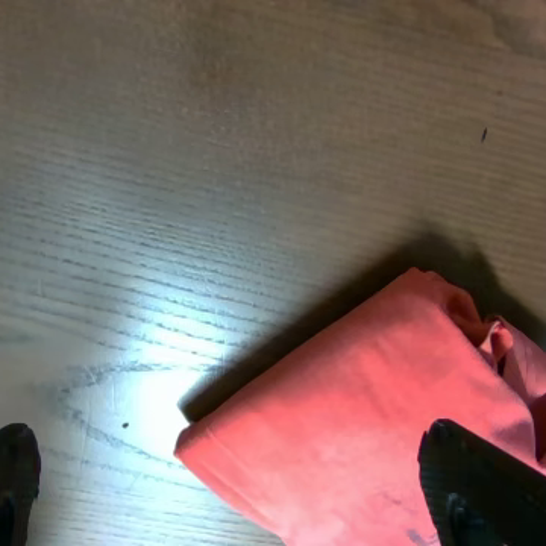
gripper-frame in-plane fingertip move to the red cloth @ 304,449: Right 3.8 cm, down 11.9 cm.
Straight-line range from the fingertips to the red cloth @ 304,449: 17.0 cm.
